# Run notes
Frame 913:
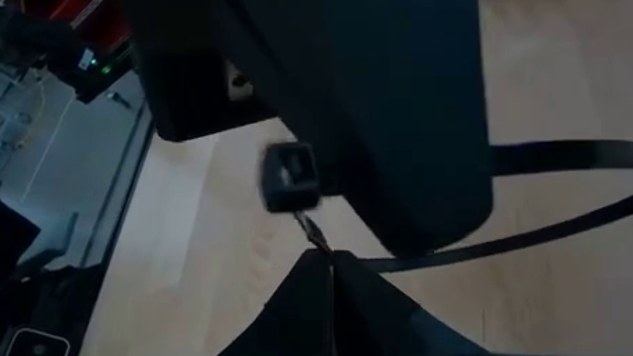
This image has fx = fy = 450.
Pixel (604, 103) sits nineteen centimetres from the camera.
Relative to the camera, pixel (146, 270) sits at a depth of thirty-five centimetres.
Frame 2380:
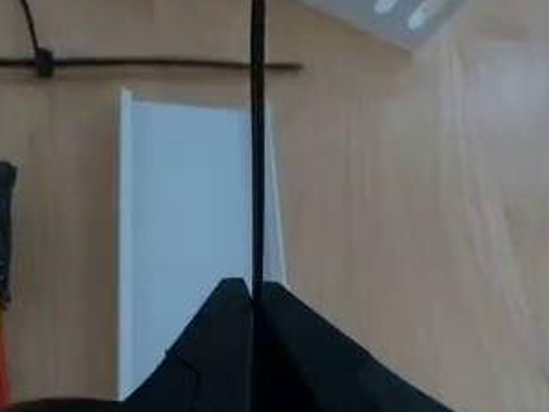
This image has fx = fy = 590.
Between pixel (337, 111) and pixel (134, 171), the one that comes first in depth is pixel (134, 171).
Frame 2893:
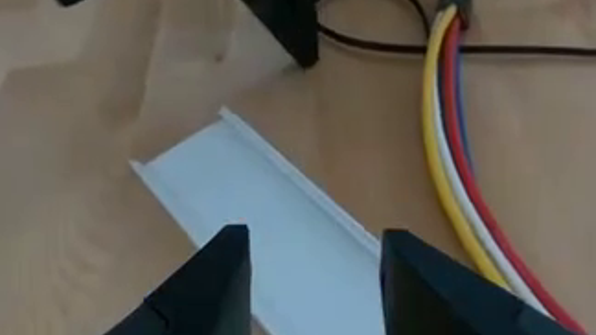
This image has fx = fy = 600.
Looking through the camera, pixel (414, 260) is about nine centimetres away.
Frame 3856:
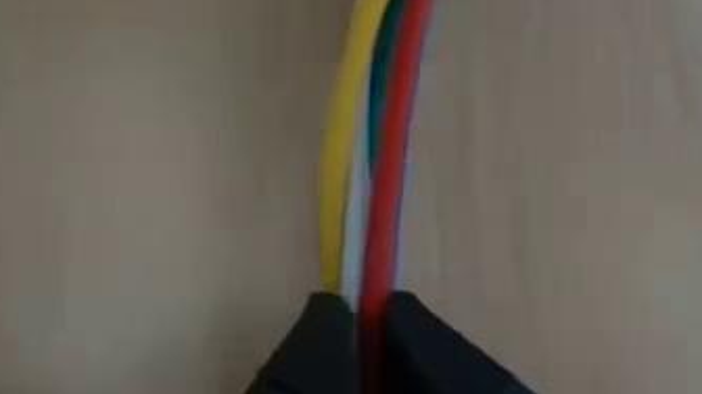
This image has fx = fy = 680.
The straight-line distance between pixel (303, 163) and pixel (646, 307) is seven centimetres.
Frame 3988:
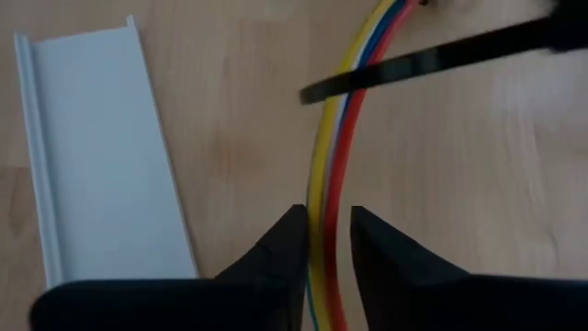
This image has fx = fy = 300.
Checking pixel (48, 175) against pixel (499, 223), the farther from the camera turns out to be pixel (499, 223).
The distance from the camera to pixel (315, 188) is ten centimetres.
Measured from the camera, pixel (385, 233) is eight centimetres away.
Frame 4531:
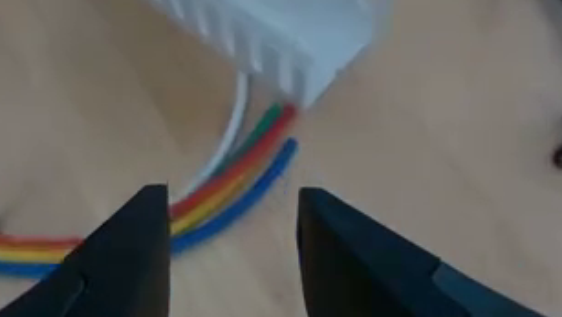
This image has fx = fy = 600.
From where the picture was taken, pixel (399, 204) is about twenty-four centimetres away.
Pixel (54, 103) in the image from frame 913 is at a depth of three hundred seventy-eight centimetres.
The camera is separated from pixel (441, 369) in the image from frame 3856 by eight centimetres.
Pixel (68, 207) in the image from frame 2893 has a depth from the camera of twenty-six centimetres.
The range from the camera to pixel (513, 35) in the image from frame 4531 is twenty-seven centimetres.
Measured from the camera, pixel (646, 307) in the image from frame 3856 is fourteen centimetres away.
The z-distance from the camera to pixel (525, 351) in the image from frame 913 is sixteen centimetres.
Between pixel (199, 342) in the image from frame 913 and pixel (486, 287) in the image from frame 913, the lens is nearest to pixel (486, 287) in the image from frame 913.
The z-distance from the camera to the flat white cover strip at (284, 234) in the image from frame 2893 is twenty-four centimetres.
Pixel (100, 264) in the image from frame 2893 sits twenty-four centimetres from the camera.
